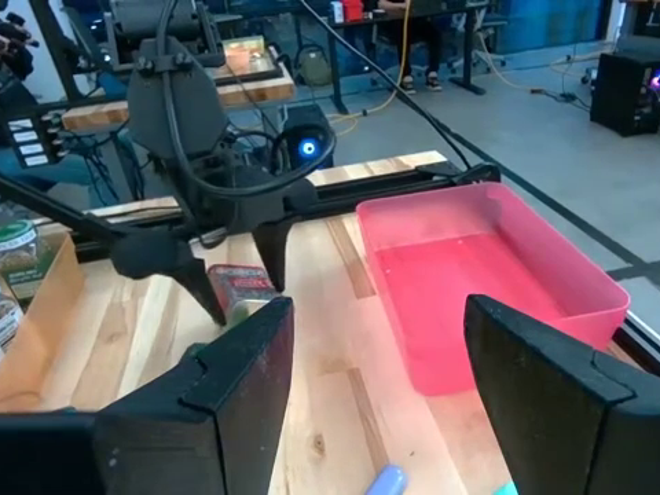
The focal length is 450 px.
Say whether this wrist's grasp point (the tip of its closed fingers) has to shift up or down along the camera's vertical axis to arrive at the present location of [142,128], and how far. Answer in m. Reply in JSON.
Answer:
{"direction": "up", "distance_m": 0.100}

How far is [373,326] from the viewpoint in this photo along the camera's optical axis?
0.470 metres

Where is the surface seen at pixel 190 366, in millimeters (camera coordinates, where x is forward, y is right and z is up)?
(72, -22, -19)

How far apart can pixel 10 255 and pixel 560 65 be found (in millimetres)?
4800

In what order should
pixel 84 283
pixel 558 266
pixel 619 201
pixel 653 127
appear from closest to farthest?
1. pixel 558 266
2. pixel 84 283
3. pixel 619 201
4. pixel 653 127

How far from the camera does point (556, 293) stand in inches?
18.45

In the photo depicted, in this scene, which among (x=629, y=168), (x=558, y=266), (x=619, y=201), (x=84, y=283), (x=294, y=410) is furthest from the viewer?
(x=629, y=168)

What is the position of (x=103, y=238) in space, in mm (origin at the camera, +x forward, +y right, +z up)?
(636, -315, 13)

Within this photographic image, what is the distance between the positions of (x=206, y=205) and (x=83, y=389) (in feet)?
0.741

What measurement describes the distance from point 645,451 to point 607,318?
1.149 feet

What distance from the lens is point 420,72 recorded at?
4.167 meters

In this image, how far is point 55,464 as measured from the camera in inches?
1.43

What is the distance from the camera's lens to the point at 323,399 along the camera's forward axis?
395 millimetres

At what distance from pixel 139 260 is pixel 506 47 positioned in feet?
15.939

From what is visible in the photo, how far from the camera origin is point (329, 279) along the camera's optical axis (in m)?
0.550

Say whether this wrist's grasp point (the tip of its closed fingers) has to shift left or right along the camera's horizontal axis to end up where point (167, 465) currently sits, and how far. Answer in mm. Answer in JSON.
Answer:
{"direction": "left", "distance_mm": 32}

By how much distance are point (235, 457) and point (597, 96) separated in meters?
3.650

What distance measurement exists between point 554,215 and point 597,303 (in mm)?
1865

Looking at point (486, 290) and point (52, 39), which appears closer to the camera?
point (486, 290)

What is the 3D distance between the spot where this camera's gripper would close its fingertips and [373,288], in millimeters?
421

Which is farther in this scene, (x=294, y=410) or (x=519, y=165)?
(x=519, y=165)

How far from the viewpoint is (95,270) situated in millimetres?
623

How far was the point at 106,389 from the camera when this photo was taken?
430 mm

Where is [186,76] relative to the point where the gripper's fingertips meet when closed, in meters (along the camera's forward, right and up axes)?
(0.200, -0.113, 0.136)

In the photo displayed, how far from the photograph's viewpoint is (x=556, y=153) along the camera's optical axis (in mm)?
2702

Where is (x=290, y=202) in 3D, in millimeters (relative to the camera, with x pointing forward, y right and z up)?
(419, -36, 42)

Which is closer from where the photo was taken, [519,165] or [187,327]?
[187,327]
